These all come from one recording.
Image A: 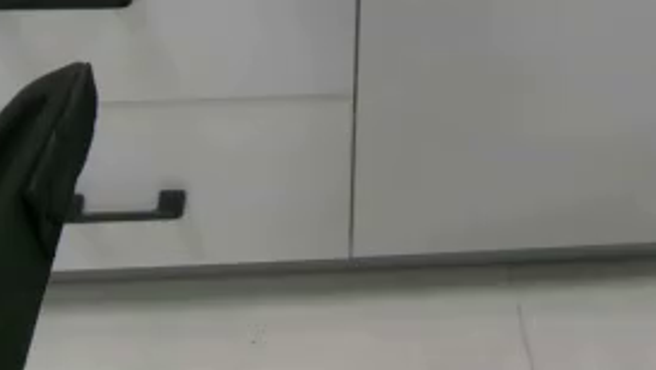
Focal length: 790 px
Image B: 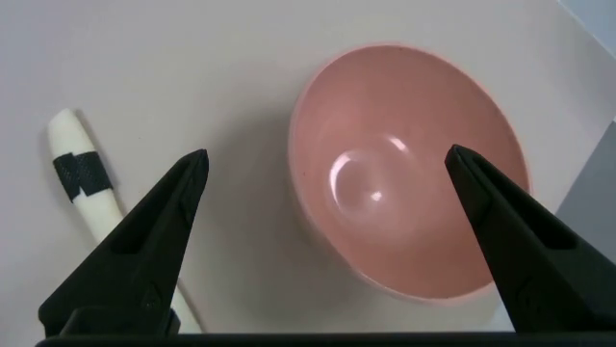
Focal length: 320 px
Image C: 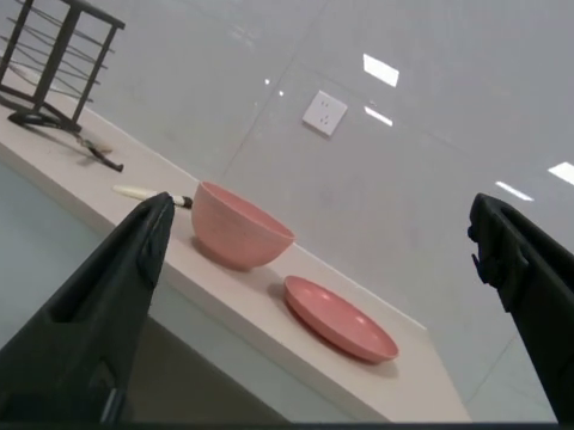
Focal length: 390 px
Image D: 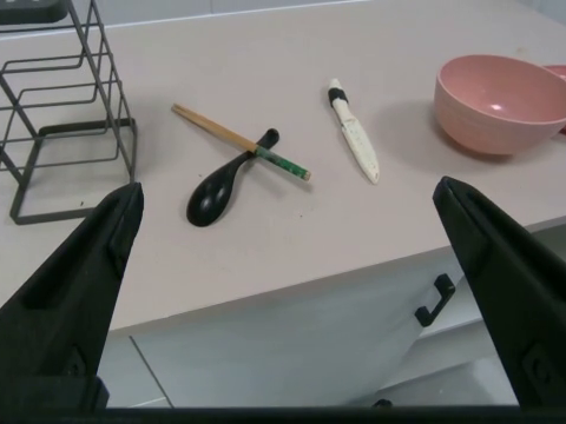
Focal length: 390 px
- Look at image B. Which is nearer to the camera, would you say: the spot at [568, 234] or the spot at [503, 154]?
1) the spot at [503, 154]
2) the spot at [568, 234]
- 2
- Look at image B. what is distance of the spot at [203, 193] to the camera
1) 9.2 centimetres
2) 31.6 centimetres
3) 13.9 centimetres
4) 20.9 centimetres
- 4
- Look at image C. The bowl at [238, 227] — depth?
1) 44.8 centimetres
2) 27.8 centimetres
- 1
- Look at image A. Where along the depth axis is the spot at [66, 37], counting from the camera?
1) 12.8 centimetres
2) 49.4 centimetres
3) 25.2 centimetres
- 2
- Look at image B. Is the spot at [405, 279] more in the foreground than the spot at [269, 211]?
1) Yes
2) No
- 1
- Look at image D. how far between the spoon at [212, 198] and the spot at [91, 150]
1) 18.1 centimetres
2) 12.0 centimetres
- 1
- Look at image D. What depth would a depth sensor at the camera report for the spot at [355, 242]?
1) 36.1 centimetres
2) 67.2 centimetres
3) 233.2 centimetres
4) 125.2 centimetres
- 1
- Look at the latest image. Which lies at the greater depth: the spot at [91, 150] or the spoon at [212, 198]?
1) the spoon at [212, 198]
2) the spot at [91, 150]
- 2
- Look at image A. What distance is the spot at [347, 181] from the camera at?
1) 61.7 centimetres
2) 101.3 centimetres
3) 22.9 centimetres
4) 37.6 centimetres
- 1
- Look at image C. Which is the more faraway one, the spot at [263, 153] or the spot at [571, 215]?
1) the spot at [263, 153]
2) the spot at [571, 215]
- 1
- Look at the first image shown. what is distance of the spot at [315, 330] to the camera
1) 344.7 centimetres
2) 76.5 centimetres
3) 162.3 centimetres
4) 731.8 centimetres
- 2
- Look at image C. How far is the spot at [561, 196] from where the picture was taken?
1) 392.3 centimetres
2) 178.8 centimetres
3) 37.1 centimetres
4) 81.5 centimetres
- 4
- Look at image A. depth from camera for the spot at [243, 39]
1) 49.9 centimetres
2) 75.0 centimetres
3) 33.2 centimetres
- 1
